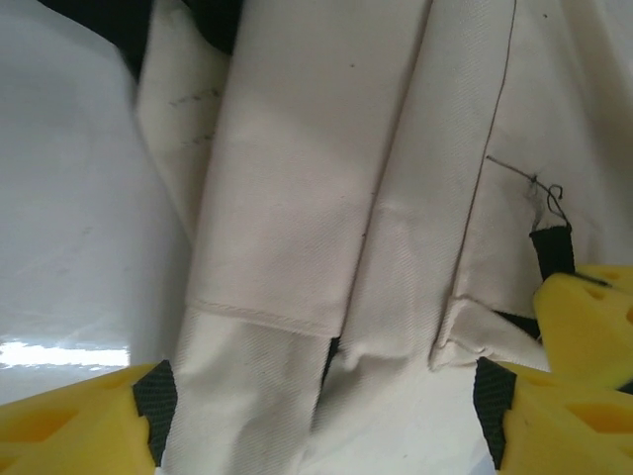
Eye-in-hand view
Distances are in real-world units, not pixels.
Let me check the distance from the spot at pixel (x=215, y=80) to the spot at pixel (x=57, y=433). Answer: 130 mm
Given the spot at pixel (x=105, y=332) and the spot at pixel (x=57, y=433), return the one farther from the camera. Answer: the spot at pixel (x=105, y=332)
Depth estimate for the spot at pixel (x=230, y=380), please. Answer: 157 mm
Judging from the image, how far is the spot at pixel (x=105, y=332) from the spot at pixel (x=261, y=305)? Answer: 69 mm
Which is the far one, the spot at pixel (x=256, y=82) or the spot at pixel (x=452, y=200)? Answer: the spot at pixel (x=452, y=200)
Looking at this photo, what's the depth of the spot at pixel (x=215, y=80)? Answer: 152 mm
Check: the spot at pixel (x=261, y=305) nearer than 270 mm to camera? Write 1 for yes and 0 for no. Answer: 1
